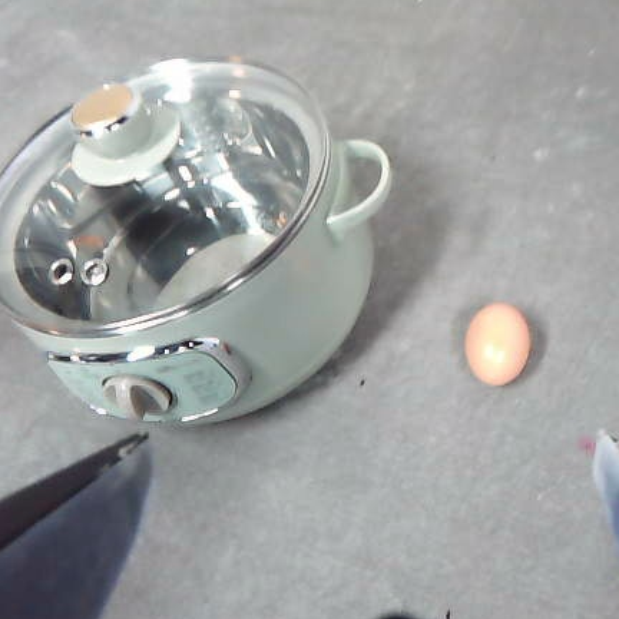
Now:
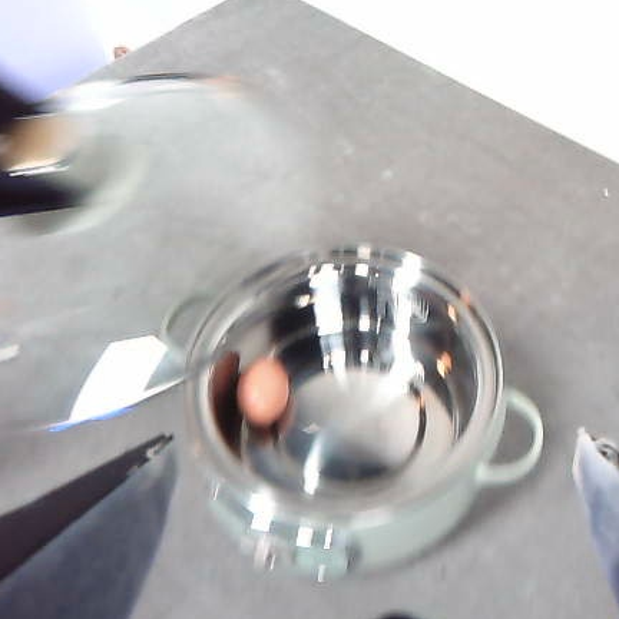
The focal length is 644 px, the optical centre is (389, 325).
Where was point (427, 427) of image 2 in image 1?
hidden
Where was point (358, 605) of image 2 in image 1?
[282, 446]
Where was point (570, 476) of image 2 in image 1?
[466, 243]
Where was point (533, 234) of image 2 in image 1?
[361, 58]
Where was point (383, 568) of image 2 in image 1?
[297, 402]
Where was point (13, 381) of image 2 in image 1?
out of view
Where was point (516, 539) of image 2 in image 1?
[428, 320]
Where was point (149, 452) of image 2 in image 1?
on the gripper
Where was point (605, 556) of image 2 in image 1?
on the gripper
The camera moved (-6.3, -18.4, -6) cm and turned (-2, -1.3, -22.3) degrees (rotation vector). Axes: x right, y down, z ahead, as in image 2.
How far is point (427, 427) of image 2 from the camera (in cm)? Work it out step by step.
Match in image 1: hidden, so can't triangulate
Depth by eye ≈ 56.6 cm
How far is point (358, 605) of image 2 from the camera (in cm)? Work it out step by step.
Match in image 1: (282, 446)
Lens distortion: small
With the camera's turn undone = (282, 446) rotated by (2, 1.3, 22.3) degrees = (264, 377)
Parallax in y = 377 - 605 = -228 px
Pixels from centre = 377 - 325 = 52 px
Depth = (focal length × move down - pixels from centre × move ahead) / parallax = (644 × (-18.4) - 52 × (-6)) / (-228) = (-11849.6 - (-312)) / (-228) = -11537.6 / (-228) = 50.6 cm
